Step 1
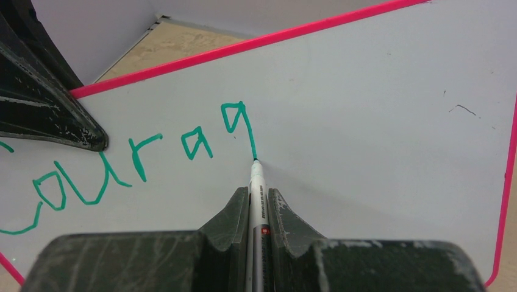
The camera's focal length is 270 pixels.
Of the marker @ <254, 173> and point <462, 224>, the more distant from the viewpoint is point <462, 224>.
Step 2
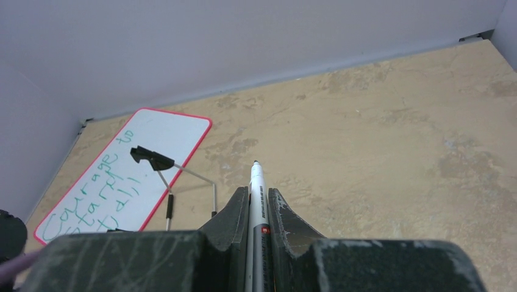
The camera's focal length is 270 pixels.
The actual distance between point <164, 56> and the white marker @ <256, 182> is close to 0.644m.
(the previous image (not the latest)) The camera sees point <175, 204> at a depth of 0.198m.
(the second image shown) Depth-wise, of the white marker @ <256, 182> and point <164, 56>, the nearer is the white marker @ <256, 182>.
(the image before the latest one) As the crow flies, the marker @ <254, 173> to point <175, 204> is 0.073m.
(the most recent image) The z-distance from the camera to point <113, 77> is 0.743m.
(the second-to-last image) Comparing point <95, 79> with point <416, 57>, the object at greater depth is point <95, 79>.
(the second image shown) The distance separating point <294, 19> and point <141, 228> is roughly 0.551m.
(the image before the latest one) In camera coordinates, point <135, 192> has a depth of 0.191m.
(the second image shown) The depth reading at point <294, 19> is 0.583m.
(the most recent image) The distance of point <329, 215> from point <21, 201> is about 0.820m.
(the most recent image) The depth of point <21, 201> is 0.715m.
